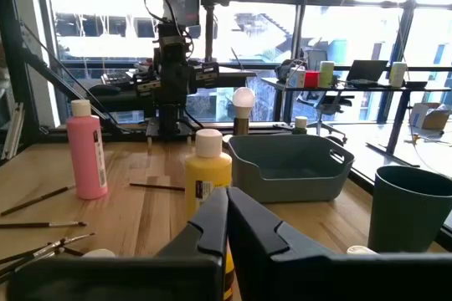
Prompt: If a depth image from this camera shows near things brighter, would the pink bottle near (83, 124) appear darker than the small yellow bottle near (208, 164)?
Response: yes

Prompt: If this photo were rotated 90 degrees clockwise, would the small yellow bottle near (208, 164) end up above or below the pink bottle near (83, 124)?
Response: below

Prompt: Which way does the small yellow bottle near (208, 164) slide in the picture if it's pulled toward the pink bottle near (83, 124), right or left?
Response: left

